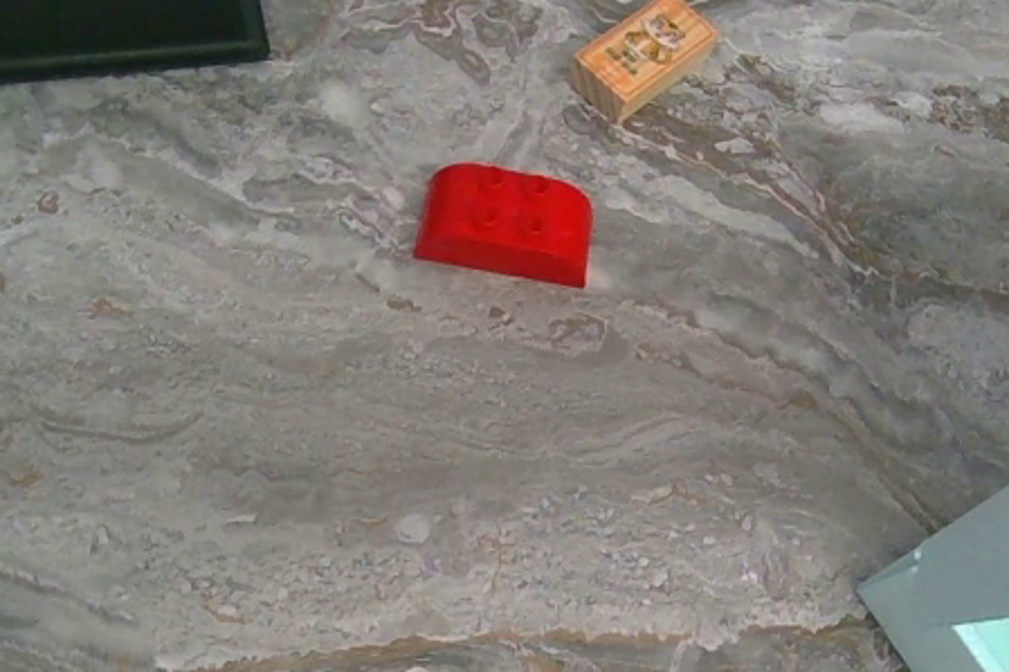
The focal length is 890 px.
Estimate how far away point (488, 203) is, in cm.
31.1
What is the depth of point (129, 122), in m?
0.321
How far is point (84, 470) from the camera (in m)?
0.276
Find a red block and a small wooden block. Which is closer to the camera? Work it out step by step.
Red block: pixel (491, 219), depth ~ 30.9 cm
Small wooden block: pixel (655, 50), depth ~ 35.5 cm
Compare the depths: 30.9 < 35.5
Closer to the camera: red block
